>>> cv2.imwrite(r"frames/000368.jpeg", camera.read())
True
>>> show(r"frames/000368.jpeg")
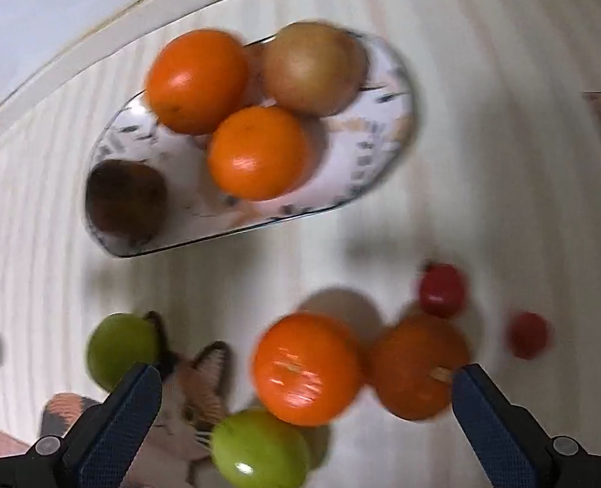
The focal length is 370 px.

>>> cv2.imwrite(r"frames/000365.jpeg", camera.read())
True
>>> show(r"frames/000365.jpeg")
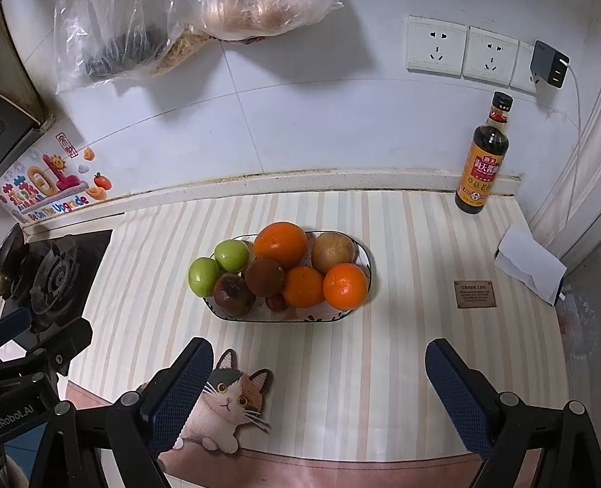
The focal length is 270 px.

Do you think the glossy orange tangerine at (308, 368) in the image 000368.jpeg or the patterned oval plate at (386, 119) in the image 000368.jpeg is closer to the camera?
the glossy orange tangerine
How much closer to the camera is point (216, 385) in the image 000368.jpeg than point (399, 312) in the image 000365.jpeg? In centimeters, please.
14.5cm
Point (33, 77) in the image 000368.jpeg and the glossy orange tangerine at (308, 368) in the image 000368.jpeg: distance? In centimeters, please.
53.3cm
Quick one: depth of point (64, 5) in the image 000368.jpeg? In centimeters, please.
30.4cm
